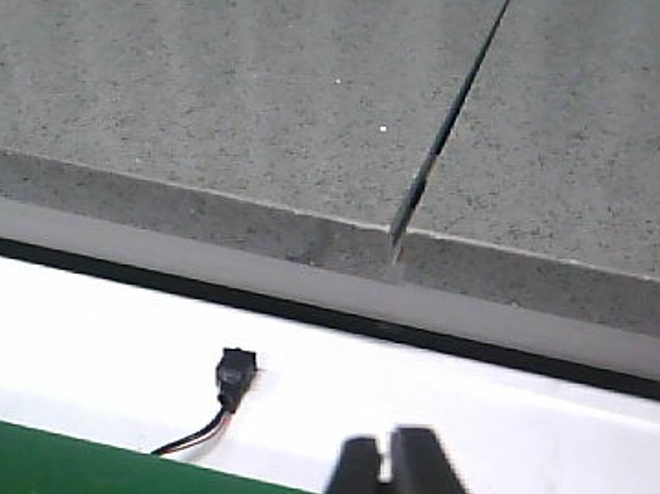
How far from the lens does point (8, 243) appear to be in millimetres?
640

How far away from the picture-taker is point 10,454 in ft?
1.344

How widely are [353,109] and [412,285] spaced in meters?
0.142

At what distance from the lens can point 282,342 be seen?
1.880 ft

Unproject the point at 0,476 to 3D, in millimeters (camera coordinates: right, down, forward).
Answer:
(-141, 99, 400)

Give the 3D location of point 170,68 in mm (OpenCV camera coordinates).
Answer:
(-114, -128, 660)

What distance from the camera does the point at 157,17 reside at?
73.0 cm

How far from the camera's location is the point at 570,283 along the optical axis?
496mm

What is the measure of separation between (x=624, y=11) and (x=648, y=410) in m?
0.389

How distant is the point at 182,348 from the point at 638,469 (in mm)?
279

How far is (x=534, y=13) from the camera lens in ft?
2.505

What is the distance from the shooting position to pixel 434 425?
520mm

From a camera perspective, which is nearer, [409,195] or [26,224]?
[409,195]

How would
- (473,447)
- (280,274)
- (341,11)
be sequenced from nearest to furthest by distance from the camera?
(473,447) < (280,274) < (341,11)

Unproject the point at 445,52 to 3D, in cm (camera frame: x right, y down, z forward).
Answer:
(9.0, -15.1, 69.8)

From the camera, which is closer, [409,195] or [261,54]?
[409,195]

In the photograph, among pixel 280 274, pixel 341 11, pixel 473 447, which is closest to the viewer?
pixel 473 447

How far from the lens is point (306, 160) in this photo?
22.27 inches

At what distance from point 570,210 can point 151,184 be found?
0.817 feet

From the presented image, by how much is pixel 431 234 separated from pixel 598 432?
152 millimetres

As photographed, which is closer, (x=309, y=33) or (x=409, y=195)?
(x=409, y=195)

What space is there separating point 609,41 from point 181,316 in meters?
0.407

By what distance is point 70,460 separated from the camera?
407 millimetres
